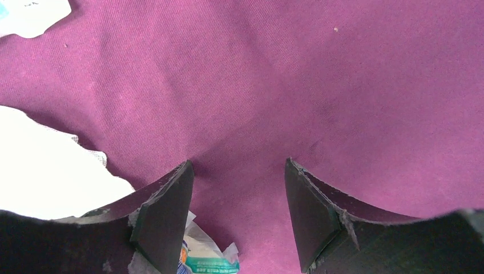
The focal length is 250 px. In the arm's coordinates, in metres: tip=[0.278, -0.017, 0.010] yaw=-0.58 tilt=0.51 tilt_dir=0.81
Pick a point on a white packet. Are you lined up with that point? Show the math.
White packet: pixel (27, 16)
Spot straight below the gripper: (237, 163)
Offset right in the image ≈ -0.096 m
Offset up in the image ≈ 0.081 m
Image right, in the arm's axes = (cos(yaw), sin(yaw)) = (cos(-0.58), sin(-0.58)) = (0.836, -0.548)
Image up, in the arm's axes = (-sin(yaw), cos(yaw)) = (0.548, 0.836)
Move = offset right · image right + offset up · image up = -0.096 · (0.836, -0.548) + 0.081 · (0.548, 0.836) = (-0.036, 0.120) m
New position = tip + move = (0.278, -0.017) + (-0.036, 0.120) = (0.242, 0.103) m
Distance to move = √((-0.036)² + 0.120²) = 0.125 m
Lined up (within 0.02 m)? 0.125 ≥ 0.02, so no
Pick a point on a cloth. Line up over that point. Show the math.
Cloth: pixel (234, 85)
Spot straight below the gripper: (237, 163)
Offset right in the image ≈ -0.002 m
Offset up in the image ≈ 0.048 m
Image right, in the arm's axes = (cos(yaw), sin(yaw)) = (cos(-0.58), sin(-0.58)) = (0.836, -0.548)
Image up, in the arm's axes = (-sin(yaw), cos(yaw)) = (0.548, 0.836)
Move = offset right · image right + offset up · image up = -0.002 · (0.836, -0.548) + 0.048 · (0.548, 0.836) = (0.025, 0.041) m
New position = tip + move = (0.278, -0.017) + (0.025, 0.041) = (0.303, 0.024) m
Distance to move = √(0.025² + 0.041²) = 0.048 m
Lined up before the move (within 0.02 m)? 0.048 ≥ 0.02, so no
